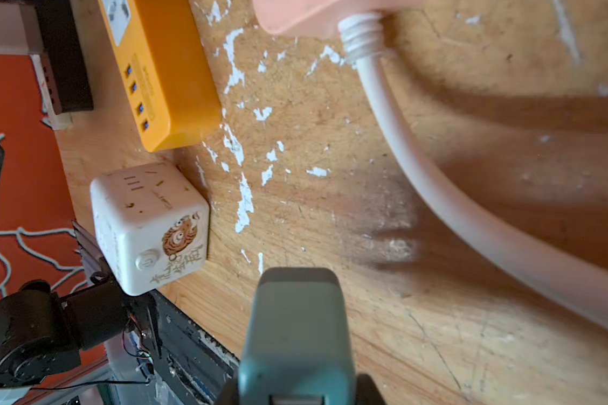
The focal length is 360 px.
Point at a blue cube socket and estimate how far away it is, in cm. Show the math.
Position in the image: (296, 376)
Opposite edges: (239, 392), (354, 392)
Apparent span = 354 - 239 = 115 px
Real span ≈ 2.4 cm
Distance from the camera = focal length × real span / apparent span = 360 × 2.4 / 115 = 7.5 cm
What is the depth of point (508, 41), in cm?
9.3
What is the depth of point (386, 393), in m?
0.155
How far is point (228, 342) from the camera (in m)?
0.271
